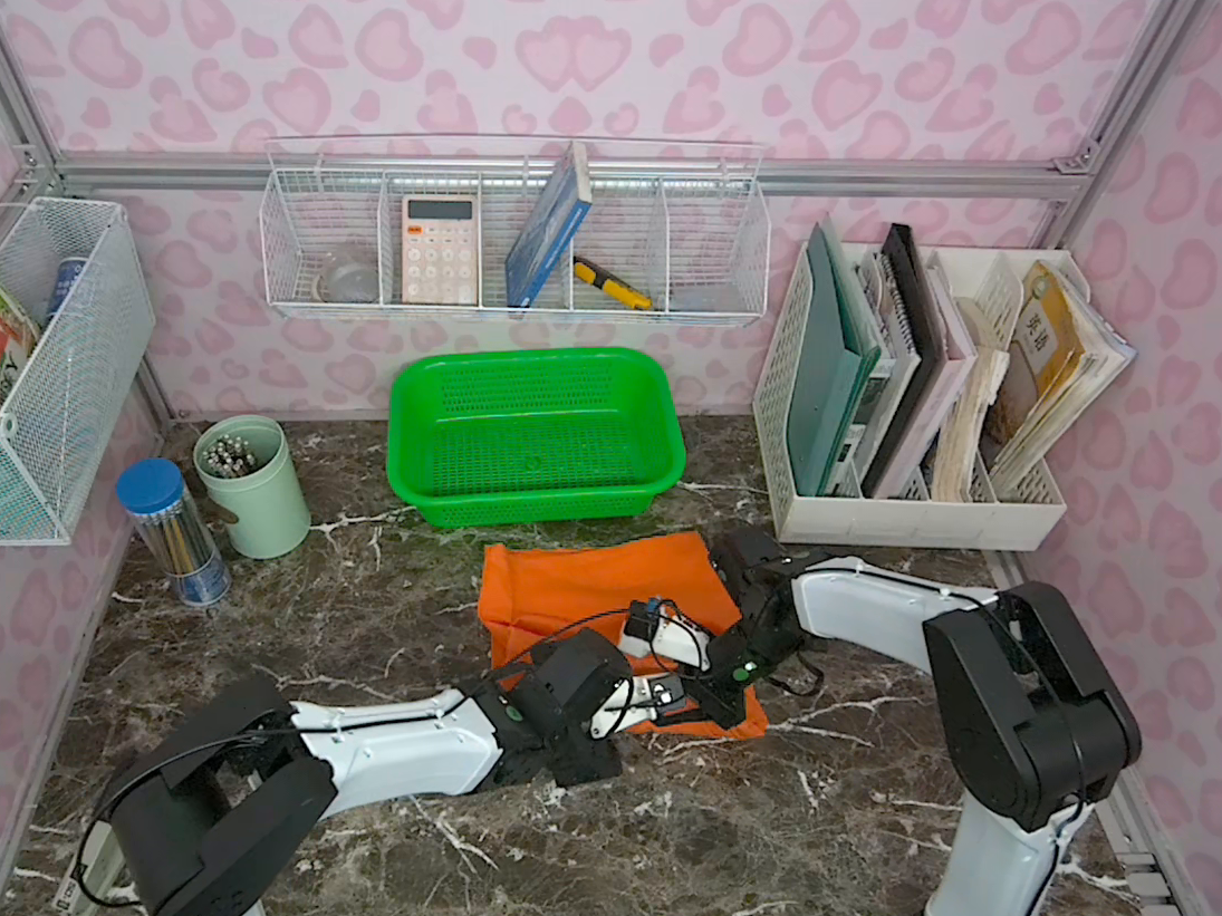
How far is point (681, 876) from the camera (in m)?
0.83
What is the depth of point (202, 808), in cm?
48.4
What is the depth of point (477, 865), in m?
0.83
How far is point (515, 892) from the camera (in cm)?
81.9
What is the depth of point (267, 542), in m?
1.09
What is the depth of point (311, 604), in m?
1.03
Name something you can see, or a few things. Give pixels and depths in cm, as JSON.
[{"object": "teal folder", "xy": [836, 370], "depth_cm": 88.2}, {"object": "green plastic basket", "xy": [492, 436], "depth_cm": 120.8}, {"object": "white file organizer", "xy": [860, 392], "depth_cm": 88.3}, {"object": "mint green pen cup", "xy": [247, 456], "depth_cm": 95.6}]
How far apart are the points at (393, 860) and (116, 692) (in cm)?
38.3
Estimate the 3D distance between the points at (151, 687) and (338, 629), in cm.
22.0
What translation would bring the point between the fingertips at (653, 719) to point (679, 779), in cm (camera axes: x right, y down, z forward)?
2.4, 5.9, -1.7
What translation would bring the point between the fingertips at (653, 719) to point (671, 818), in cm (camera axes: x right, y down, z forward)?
1.1, 9.0, -4.4
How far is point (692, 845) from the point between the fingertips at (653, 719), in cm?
12.9
